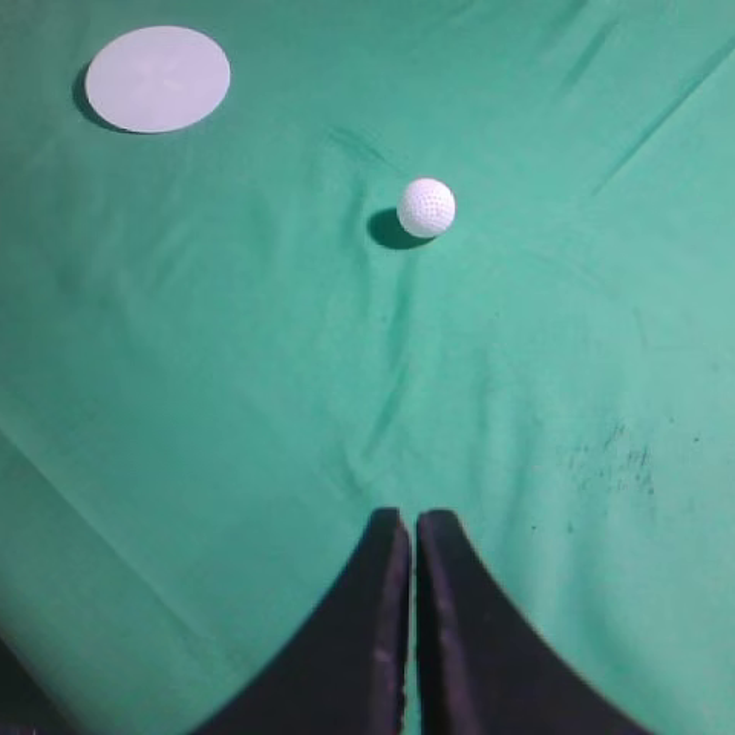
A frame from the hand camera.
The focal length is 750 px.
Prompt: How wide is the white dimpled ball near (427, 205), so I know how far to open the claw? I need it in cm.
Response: Just about 3.8 centimeters.

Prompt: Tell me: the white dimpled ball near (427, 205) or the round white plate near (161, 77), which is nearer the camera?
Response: Going with the white dimpled ball.

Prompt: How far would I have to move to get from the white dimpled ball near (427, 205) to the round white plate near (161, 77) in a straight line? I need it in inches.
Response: roughly 11.6 inches

